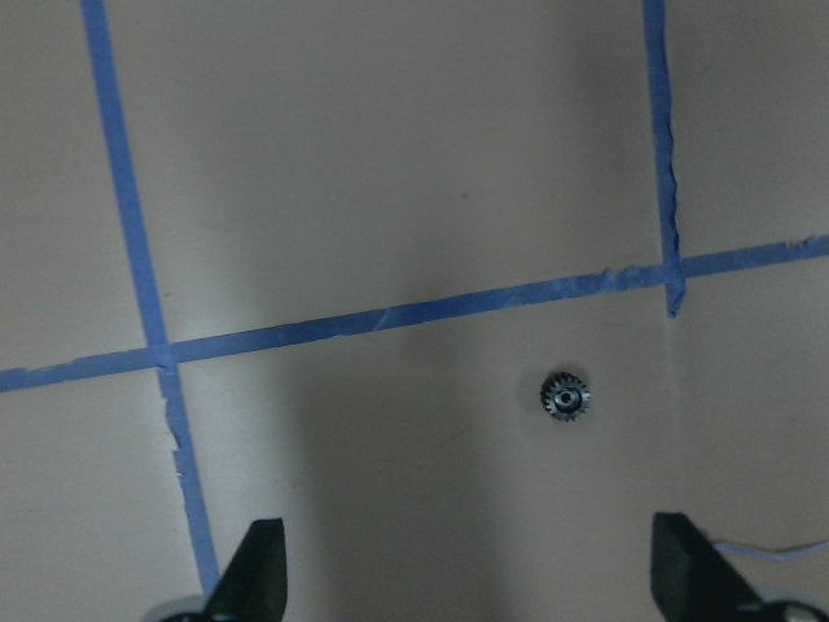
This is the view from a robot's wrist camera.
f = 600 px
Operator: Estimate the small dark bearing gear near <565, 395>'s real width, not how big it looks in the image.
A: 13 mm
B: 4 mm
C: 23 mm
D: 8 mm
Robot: C
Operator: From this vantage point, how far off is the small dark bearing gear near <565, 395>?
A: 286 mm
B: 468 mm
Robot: A
